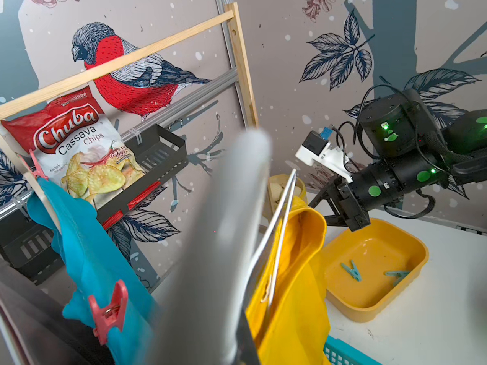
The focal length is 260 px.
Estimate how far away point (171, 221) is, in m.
0.860
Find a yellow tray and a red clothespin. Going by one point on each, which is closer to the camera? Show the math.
Yellow tray: at (380, 247), depth ≈ 67.2 cm
Red clothespin: at (110, 315), depth ≈ 17.9 cm
Compare the depths: 17.9 < 67.2
Closer: red clothespin
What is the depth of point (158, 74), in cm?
73.6
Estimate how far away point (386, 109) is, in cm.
33.0
